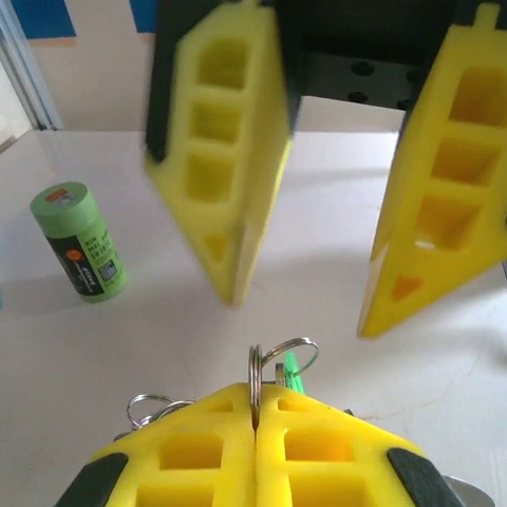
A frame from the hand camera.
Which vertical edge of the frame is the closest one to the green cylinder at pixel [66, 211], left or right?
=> left
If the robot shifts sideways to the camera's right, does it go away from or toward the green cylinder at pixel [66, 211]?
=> away from
